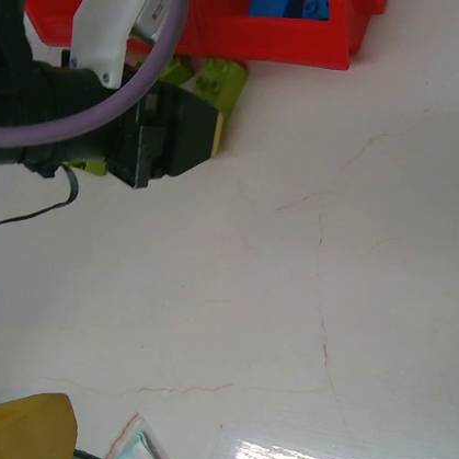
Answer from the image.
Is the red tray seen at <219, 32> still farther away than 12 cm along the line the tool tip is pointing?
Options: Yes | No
Yes
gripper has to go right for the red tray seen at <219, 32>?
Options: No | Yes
No
